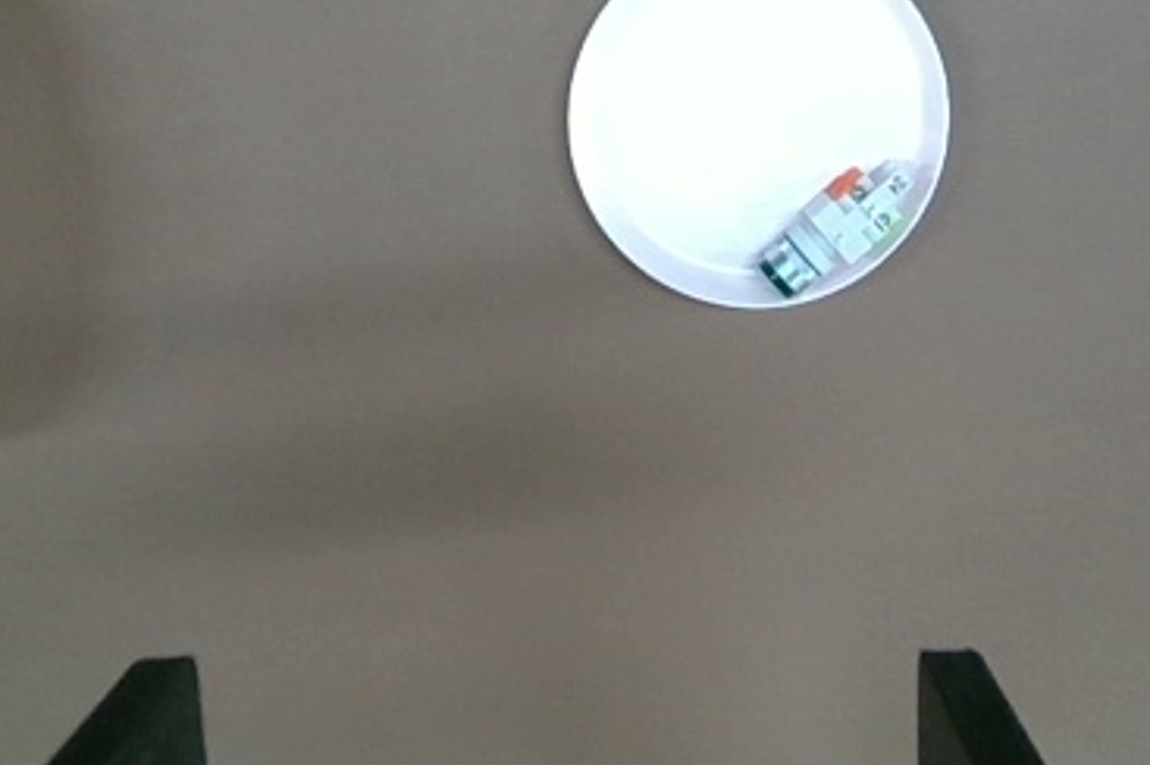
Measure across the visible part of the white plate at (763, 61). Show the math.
Physical span ≈ 18.4 cm
Edges: (571, 117), (947, 117)
Span in the image = 947 − 571 = 376 px
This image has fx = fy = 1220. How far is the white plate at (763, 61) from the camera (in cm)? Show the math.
Distance = focal length × physical span / span in the image = 1220 × 18.4 / 376 = 59.7 cm
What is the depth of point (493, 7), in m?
0.600
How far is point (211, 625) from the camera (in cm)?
65.5
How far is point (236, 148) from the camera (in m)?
0.614
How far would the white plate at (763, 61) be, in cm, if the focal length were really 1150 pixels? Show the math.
Distance = focal length × physical span / span in the image = 1150 × 18.4 / 376 = 56.3 cm
